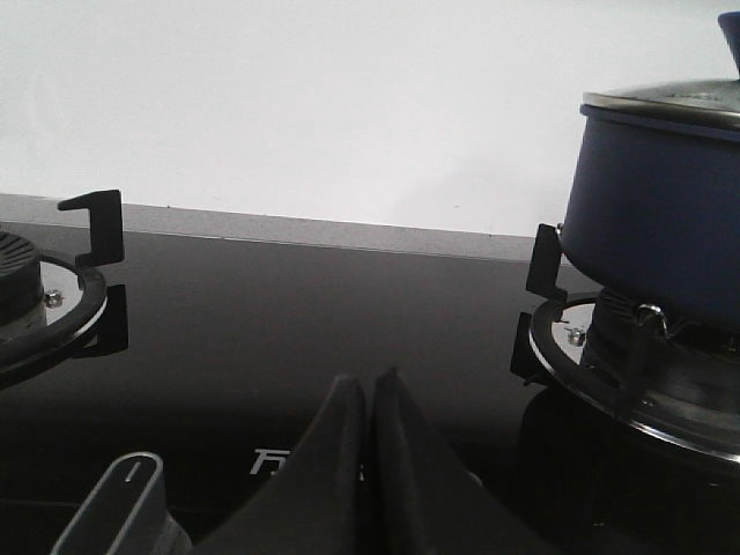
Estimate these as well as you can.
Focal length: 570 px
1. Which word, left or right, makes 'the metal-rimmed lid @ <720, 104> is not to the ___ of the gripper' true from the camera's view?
left
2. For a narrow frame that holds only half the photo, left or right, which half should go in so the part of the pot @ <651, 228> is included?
right
